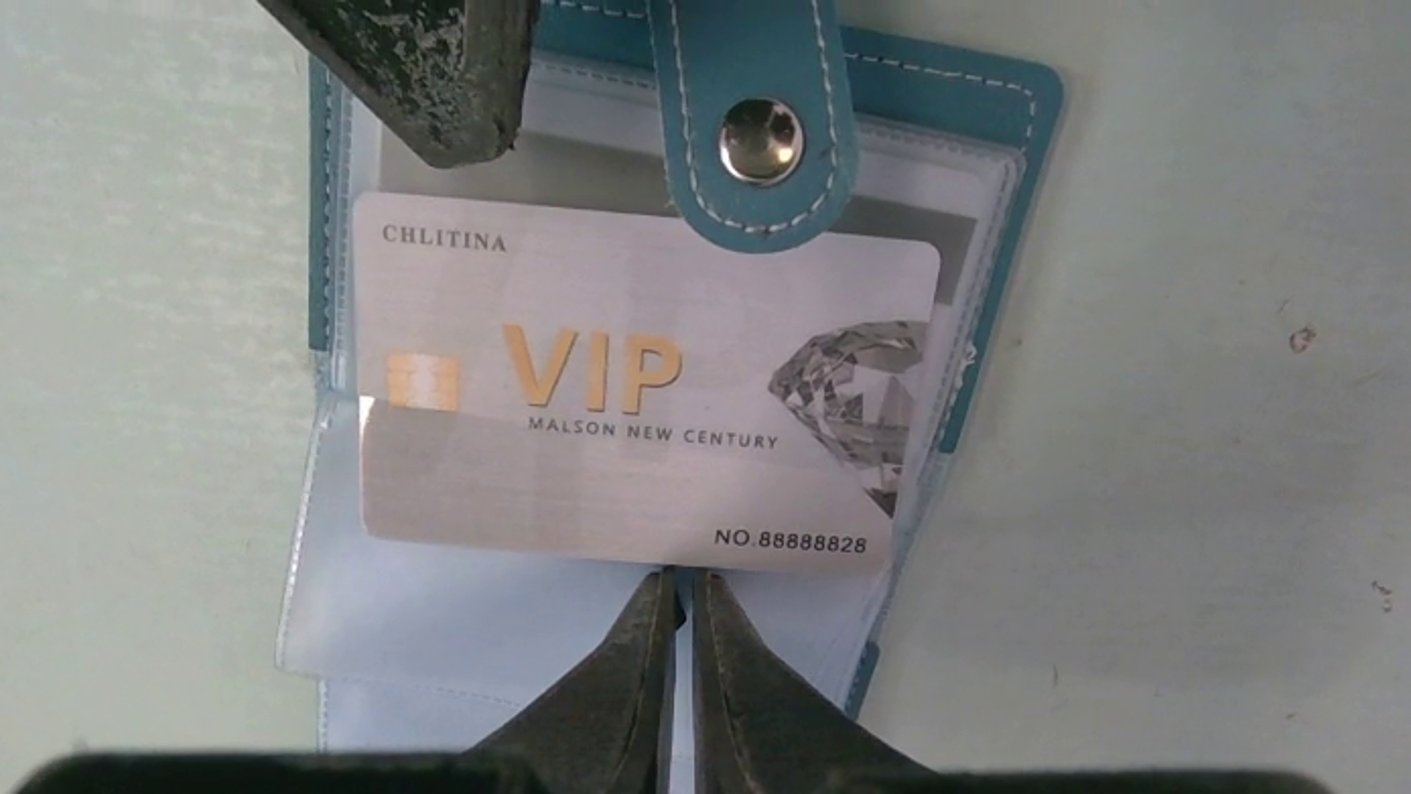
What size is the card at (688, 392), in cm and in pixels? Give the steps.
Physical span: about 8.7 cm
Edges: (358, 363), (928, 414)
Apparent span = sqrt((928 - 358)^2 + (414 - 363)^2) = 572 px
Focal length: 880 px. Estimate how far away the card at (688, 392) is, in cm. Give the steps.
Depth = focal length * physical span / apparent span = 880 * 8.7 / 572 = 13.4 cm
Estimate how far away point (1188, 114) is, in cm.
12.7
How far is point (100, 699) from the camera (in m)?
0.18
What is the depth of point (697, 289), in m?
0.13
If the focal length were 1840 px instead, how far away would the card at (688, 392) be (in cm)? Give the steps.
Depth = focal length * physical span / apparent span = 1840 * 8.7 / 572 = 28.0 cm
